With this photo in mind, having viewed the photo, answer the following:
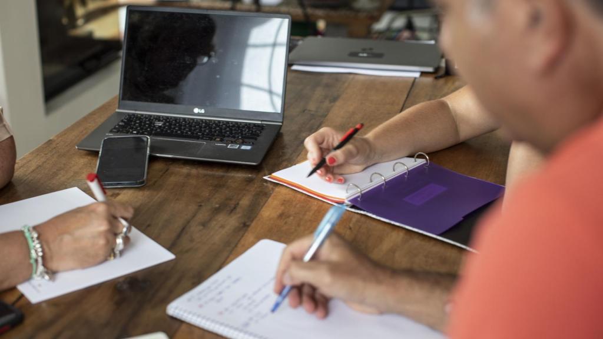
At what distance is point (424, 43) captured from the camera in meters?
2.16

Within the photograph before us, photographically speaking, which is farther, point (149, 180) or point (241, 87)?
point (241, 87)

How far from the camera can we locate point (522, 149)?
46.6 inches

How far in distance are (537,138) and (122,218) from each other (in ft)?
2.17

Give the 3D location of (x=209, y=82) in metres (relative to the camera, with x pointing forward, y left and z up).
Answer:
(1.54, 0.21, 0.20)

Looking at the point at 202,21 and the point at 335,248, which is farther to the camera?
the point at 202,21

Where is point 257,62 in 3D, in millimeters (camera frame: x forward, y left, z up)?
(1525, 101, 242)

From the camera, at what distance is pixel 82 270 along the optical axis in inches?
39.2

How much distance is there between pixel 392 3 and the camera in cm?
420

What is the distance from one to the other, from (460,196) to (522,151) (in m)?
0.13

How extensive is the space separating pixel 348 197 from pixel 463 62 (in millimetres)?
610

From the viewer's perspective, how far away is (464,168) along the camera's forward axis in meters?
1.38

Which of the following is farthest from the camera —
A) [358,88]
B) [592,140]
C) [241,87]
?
[358,88]

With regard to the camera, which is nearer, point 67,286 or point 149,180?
point 67,286

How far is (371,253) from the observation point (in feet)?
3.44

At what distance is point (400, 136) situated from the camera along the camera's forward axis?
1.39 m

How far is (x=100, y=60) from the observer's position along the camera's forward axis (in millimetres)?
3785

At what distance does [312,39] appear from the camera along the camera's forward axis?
2.23 metres

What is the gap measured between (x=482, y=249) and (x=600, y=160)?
0.12m

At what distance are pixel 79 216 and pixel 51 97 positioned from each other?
2501mm

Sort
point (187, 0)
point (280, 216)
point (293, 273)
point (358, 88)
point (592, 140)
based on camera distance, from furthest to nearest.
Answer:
point (187, 0)
point (358, 88)
point (280, 216)
point (293, 273)
point (592, 140)

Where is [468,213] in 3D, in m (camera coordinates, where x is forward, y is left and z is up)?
(1.16, -0.29, -0.08)

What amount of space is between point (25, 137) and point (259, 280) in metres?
2.29
